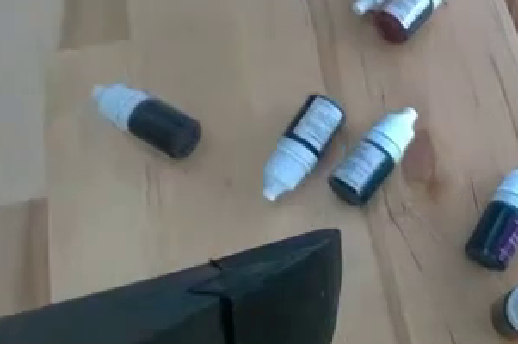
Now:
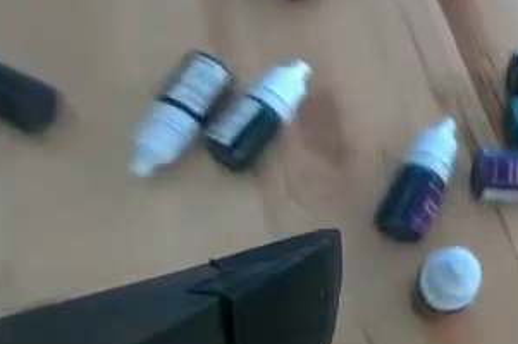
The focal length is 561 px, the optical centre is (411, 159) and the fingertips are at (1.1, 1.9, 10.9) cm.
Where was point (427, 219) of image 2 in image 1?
[511, 251]
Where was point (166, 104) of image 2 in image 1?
[292, 140]
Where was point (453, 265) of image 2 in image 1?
out of view
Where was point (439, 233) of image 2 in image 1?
out of view
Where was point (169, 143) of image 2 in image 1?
[294, 175]
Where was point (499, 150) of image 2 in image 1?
out of view
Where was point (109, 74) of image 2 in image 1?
[241, 109]
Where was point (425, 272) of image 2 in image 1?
[511, 300]
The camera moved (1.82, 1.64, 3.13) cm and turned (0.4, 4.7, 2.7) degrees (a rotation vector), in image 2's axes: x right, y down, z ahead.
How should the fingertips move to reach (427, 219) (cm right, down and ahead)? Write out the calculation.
Same point in image 1: (511, 251)
Lens distortion: small
Corrected for the turn = (511, 251) rotated by (-0.4, -4.7, -2.7) degrees = (468, 250)
Shift in x = 468 - 427 = 41 px
Pixels from centre = 468 - 411 = 57 px
Depth = (focal length * move right - pixels from centre * move ahead) / shift = (561 * 1.82 - 57 * 3.13) / 41 = (1021.02 - 178.41) / 41 = 842.61 / 41 = 20.6 cm
Right of the camera = (x - centre x) * depth / focal length = (427 - 411) * 20.6 / 561 = 0.6 cm
Down from the camera = (y - centre y) * depth / focal length = (219 - 159) * 20.6 / 561 = 2.2 cm
From the fingertips = (right, down, depth) - fingertips = (0.6, 2.2, 20.6) - (1.1, 1.9, 10.9) = (-0.5, 0.3, 9.7) cm
If I closed now, would that point be between the fingertips? no
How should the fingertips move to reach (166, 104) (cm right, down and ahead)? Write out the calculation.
Same point in image 1: (292, 140)
Lens distortion: small
Corrected for the turn = (292, 140) rotated by (-0.4, -4.7, -2.7) degrees = (242, 150)
Shift in x = 242 - 166 = 76 px
Pixels from centre = 242 - 411 = -169 px
Depth = (focal length * move right - pixels from centre * move ahead) / shift = (561 * 1.82 - (-169) * 3.13) / 76 = (1021.02 - (-528.97)) / 76 = 1549.99 / 76 = 20.4 cm
Right of the camera = (x - centre x) * depth / focal length = (166 - 411) * 20.4 / 561 = -8.9 cm
Down from the camera = (y - centre y) * depth / focal length = (104 - 159) * 20.4 / 561 = -2.0 cm
From the fingertips = (right, down, depth) - fingertips = (-8.9, -2.0, 20.4) - (1.1, 1.9, 10.9) = (-10.0, -3.9, 9.5) cm
If I closed now, would that point be between the fingertips? no
